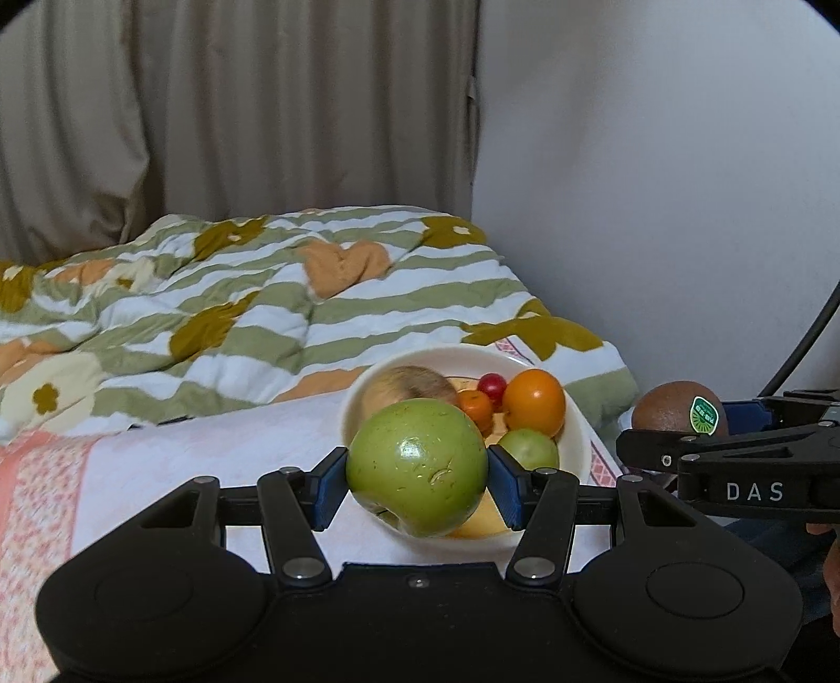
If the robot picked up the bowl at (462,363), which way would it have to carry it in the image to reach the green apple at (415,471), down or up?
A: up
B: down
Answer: B
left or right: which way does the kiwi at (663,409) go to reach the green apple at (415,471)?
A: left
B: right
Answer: A
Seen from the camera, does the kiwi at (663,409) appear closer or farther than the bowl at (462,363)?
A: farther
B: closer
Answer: B
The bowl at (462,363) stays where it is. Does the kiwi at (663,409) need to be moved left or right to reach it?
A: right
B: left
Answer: B
